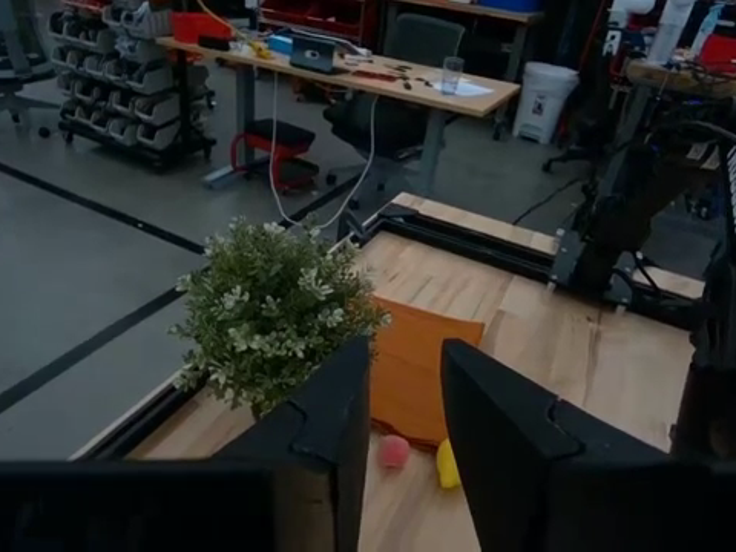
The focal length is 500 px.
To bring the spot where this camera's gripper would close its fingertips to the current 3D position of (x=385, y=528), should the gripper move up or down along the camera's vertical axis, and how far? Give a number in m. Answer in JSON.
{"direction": "down", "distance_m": 0.205}

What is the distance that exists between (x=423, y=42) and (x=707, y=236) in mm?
2167

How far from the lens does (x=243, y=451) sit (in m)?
0.061

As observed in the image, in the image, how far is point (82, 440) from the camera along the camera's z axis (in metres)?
1.467

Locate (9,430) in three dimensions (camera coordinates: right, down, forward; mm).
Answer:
(-1085, 468, 1471)

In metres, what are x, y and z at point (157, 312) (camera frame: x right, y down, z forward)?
(-0.863, 0.148, 2.015)

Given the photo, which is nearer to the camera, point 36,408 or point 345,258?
point 345,258

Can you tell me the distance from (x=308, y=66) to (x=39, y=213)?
160.7 centimetres

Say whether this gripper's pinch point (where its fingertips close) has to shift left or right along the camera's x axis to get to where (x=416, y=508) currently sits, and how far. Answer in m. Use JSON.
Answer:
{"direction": "right", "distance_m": 0.036}

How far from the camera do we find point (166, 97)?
3.055 m

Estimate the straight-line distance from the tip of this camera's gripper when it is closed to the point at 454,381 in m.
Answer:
0.016

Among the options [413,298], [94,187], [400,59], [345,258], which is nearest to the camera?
[345,258]

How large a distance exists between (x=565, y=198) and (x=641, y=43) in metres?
1.352

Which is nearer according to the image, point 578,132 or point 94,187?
point 94,187

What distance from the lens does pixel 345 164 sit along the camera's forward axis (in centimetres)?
358.0

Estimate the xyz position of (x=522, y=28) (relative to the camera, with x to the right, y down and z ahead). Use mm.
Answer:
(1446, -2326, 4676)

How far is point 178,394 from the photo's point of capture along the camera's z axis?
52.5 centimetres

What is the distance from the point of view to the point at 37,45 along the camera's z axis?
3.403 meters

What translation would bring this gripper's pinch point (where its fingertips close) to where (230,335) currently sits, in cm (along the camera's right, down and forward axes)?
(-11.3, 2.5, 26.6)

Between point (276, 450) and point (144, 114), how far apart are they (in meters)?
3.431

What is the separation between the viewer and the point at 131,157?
10.890 feet

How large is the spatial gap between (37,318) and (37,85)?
279.1 centimetres

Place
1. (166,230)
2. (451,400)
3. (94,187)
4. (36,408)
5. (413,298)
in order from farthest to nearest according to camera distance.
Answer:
(94,187)
(166,230)
(36,408)
(413,298)
(451,400)

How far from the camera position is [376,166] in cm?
322.0

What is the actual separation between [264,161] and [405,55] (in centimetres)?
112.8

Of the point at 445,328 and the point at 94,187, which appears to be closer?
the point at 445,328

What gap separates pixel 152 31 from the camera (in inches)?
106.49
